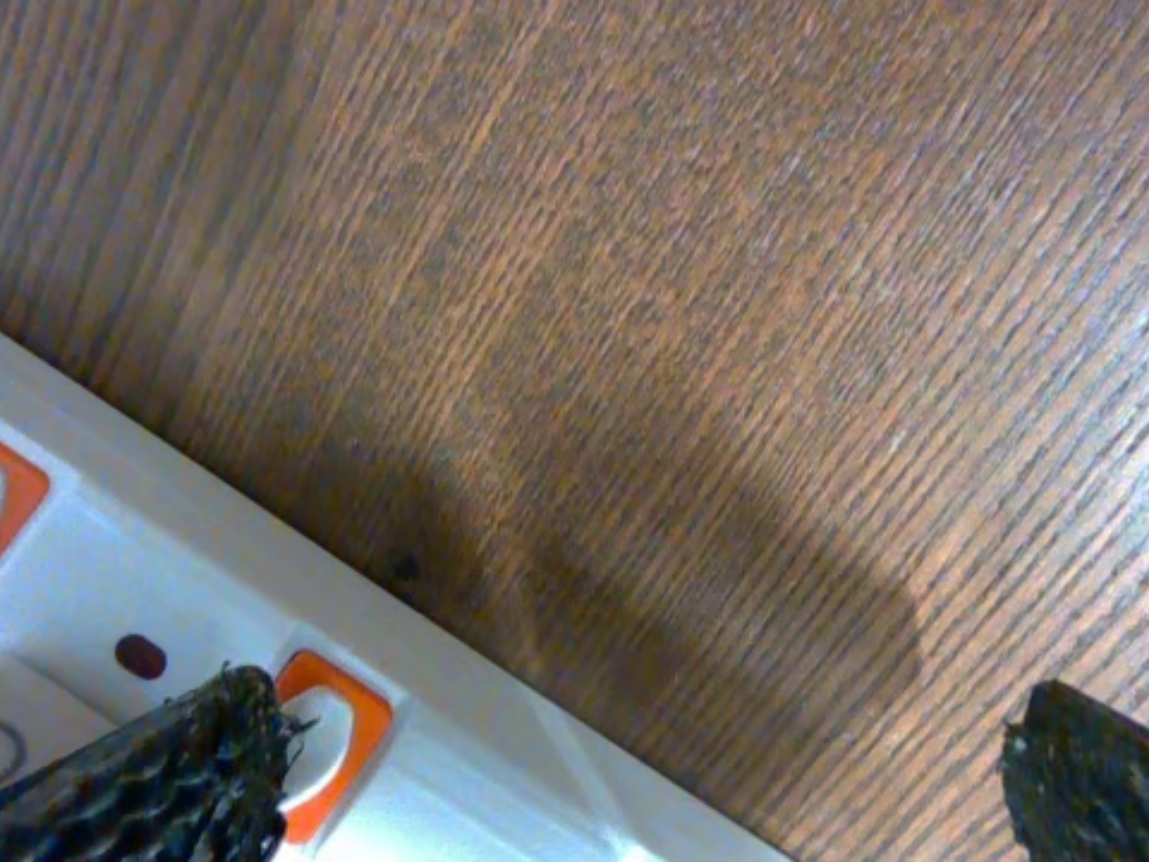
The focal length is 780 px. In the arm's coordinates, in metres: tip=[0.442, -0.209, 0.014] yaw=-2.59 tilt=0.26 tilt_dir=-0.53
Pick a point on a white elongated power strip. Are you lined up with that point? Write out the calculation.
White elongated power strip: pixel (116, 549)
Spot straight below the gripper: (669, 642)
Gap right in the picture ≈ -0.068 m
Gap up in the picture ≈ 0.019 m
Picture right, in the arm's axes = (cos(yaw), sin(yaw)) = (cos(-2.59), sin(-2.59)) = (-0.852, -0.524)
Picture up, in the arm's axes = (-sin(yaw), cos(yaw)) = (0.524, -0.852)
Move = gap right × picture right + gap up × picture up = -0.068 × (-0.852, -0.524) + 0.019 × (0.524, -0.852) = (0.068, 0.019) m
New position = tip + move = (0.442, -0.209) + (0.068, 0.019) = (0.510, -0.190) m
Length of the move = √(0.068² + 0.019²) = 0.071 m
Lined up (within 0.02 m)? 0.071 ≥ 0.02, so no
